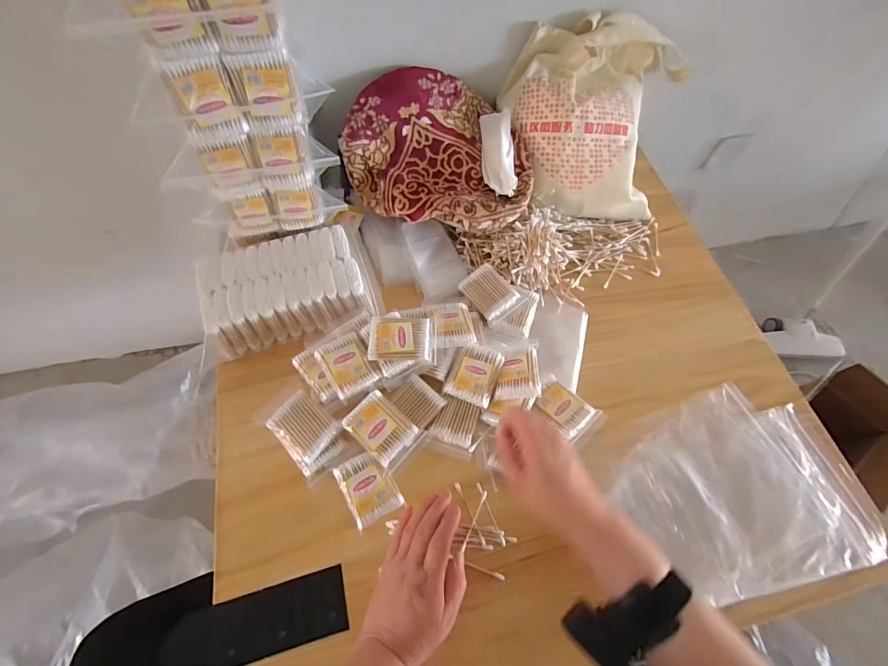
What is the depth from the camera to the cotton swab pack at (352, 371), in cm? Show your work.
Opposite edges: (334, 339), (363, 392)
Actual size across the line of sight: about 7.6 cm
Size in pixels = sqrt((363 - 334)^2 + (392 - 339)^2) = 60 px
Focal length: about 400 px
Depth = focal length * actual size / size in pixels = 400 * 7.6 / 60 = 50.7 cm
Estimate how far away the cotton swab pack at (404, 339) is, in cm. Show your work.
Opposite edges: (368, 345), (433, 345)
Actual size across the line of sight: about 8.3 cm
Size in pixels = 433 - 368 = 65 px
Depth = focal length * actual size / size in pixels = 400 * 8.3 / 65 = 51.1 cm
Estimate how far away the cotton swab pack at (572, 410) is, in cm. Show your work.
Opposite edges: (543, 385), (598, 424)
Actual size across the line of sight: about 8.8 cm
Size in pixels = sqrt((598 - 543)^2 + (424 - 385)^2) = 67 px
Depth = focal length * actual size / size in pixels = 400 * 8.8 / 67 = 52.5 cm
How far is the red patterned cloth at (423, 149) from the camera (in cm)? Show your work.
Opposite edges: (340, 152), (526, 152)
Actual size across the line of sight: about 28.6 cm
Size in pixels = 526 - 340 = 186 px
Depth = focal length * actual size / size in pixels = 400 * 28.6 / 186 = 61.5 cm
